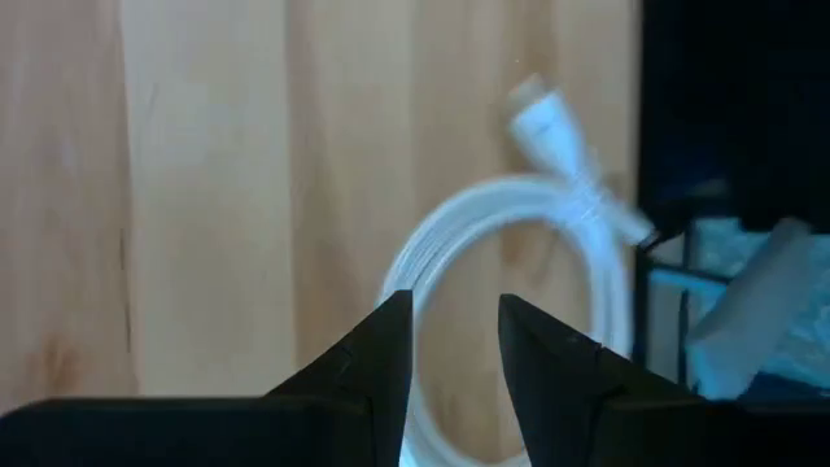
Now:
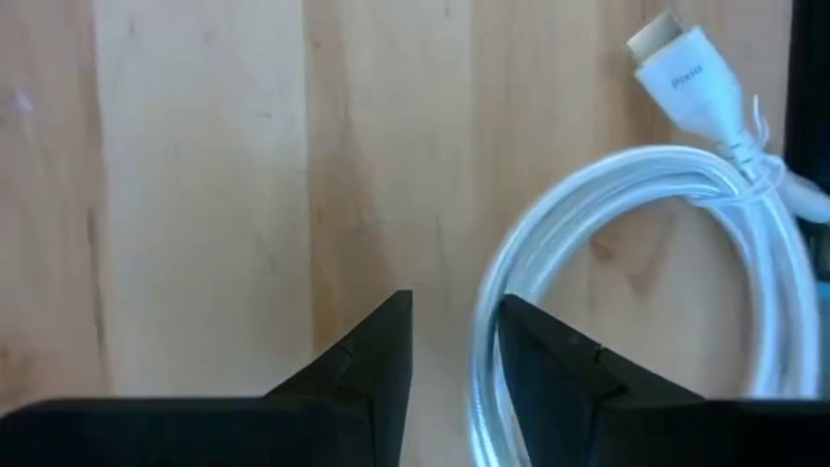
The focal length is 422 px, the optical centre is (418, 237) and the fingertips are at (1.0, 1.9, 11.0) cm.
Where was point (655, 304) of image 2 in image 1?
[545, 300]
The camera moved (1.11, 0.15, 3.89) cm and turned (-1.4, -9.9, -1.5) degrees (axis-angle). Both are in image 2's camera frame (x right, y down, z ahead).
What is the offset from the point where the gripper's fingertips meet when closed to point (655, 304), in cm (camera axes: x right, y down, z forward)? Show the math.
Same point in image 1: (545, 300)
Lens distortion: small, but the shift is too small to rely on once the turn is undone
Estimated depth ≈ 13.1 cm
Right of the camera = (x − centre x) × depth ÷ focal length = (655 − 418) × 13.1 ÷ 422 = 7.4 cm
Down from the camera = (y − centre y) × depth ÷ focal length = (304 − 237) × 13.1 ÷ 422 = 2.1 cm
From the fingertips = (right, down, depth) − fingertips = (7.4, 2.1, 13.1) − (1.0, 1.9, 11.0) = (6.4, 0.2, 2.1) cm
If I closed now, would that point be between the fingertips? no
